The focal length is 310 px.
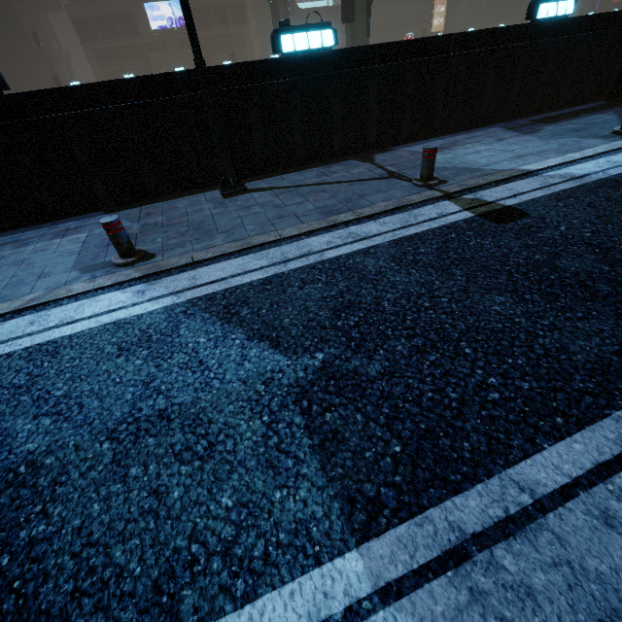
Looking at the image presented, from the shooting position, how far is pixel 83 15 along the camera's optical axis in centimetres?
4150

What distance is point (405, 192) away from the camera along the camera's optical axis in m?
5.30

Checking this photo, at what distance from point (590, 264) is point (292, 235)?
3.46 m

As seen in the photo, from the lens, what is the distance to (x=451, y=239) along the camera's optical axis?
155 inches

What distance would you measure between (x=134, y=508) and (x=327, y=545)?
3.85 feet

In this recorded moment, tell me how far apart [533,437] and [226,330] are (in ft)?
8.34

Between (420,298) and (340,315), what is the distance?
82cm

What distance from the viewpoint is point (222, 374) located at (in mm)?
2617

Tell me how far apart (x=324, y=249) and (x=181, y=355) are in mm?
2208

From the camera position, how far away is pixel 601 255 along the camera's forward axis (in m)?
3.35

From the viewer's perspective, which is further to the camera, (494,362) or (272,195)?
(272,195)

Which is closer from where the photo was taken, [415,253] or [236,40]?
[415,253]

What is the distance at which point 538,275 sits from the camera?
126 inches

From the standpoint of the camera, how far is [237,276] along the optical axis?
3.79 metres

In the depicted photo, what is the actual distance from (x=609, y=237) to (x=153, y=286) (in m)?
5.44

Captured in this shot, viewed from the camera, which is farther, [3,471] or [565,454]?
[3,471]

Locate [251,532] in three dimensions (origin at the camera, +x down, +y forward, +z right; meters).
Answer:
(1.22, 1.72, -0.33)

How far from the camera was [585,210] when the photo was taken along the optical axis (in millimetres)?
4152

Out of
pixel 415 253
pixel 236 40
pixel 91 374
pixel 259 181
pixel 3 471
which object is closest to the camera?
pixel 3 471

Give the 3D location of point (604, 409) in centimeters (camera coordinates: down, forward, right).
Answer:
(65, 204, 193)

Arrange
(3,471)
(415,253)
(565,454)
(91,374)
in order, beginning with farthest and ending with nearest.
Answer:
(415,253) > (91,374) > (3,471) > (565,454)

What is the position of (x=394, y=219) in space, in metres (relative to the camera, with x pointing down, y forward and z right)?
(-1.35, 4.58, 1.22)

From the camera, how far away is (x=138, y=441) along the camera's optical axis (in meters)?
2.22
